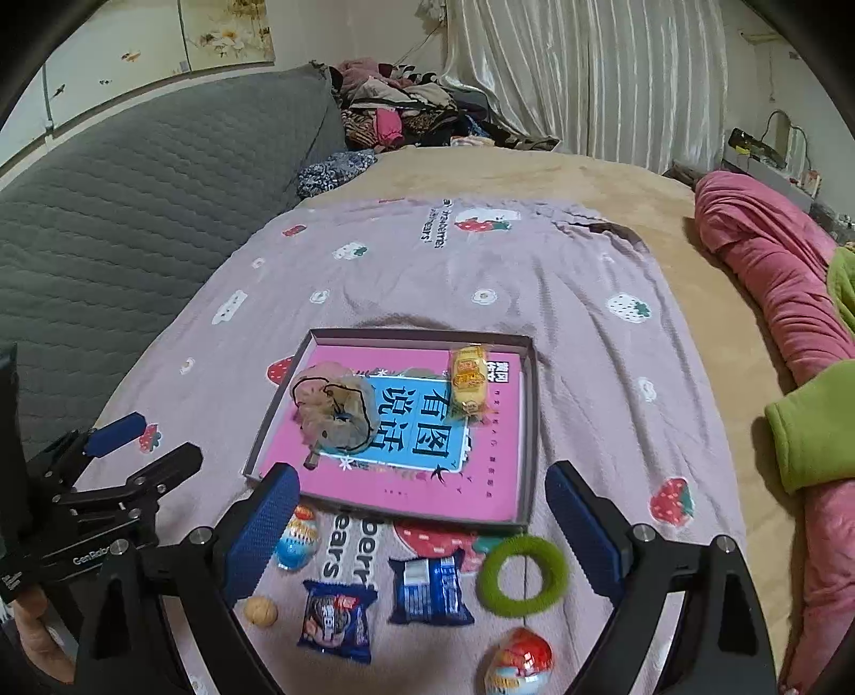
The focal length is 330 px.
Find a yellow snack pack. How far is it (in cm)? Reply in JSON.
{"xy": [467, 360], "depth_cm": 37.4}
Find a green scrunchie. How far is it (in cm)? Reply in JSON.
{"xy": [541, 551], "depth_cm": 24.4}
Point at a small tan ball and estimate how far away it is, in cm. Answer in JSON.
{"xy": [259, 609], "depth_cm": 22.1}
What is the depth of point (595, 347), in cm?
39.4
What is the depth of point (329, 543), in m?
0.291
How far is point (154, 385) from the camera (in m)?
0.442
